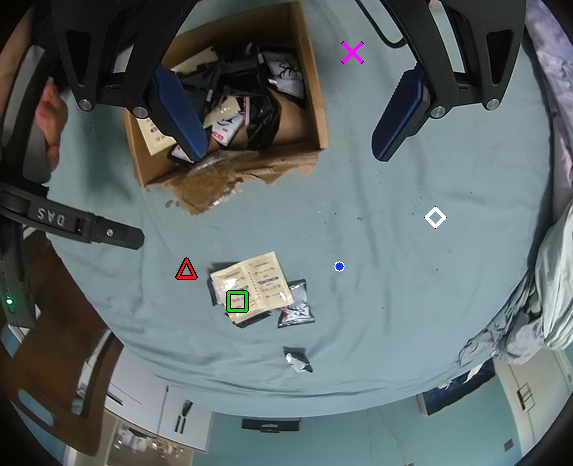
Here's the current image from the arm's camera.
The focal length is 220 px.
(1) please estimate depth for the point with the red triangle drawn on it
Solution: About 298 mm.
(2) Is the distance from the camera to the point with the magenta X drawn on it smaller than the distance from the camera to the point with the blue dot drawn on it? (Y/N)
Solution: Y.
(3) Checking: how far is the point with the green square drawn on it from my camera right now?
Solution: About 281 mm.
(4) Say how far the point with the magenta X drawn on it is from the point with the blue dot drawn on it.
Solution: About 261 mm.
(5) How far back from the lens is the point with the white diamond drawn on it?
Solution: About 247 mm.
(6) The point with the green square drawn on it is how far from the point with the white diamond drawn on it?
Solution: About 289 mm.
